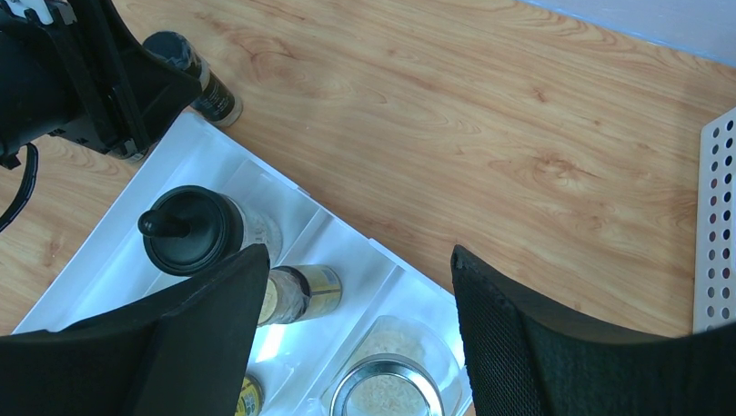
How far is the shaker located at (x=216, y=99) from me, looking through this camera in cm? A rough figure will do. Number only. 35
Find the distance between pixel (x=535, y=154) and the camera. In cm, please. A rough figure will do. Number only. 36
Pixel (x=730, y=58) to the shaker located at (x=216, y=99), how far in cm? A rough figure will do. Number only. 46
